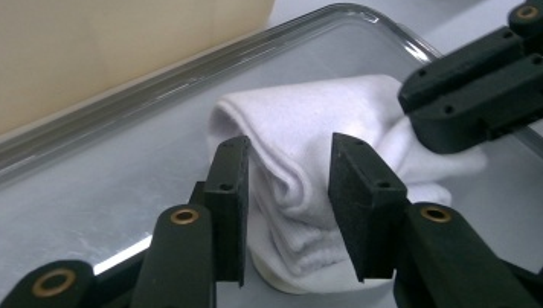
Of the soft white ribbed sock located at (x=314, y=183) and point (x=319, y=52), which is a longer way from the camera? Point (x=319, y=52), by depth.
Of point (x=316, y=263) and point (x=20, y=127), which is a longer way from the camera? Point (x=20, y=127), by depth.
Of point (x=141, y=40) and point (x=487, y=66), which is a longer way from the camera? Point (x=141, y=40), by depth.
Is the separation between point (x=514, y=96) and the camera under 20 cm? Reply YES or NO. YES
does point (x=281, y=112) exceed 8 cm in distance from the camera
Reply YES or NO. YES
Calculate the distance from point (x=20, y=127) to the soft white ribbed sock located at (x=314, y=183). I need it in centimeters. Just about 12.5 cm.
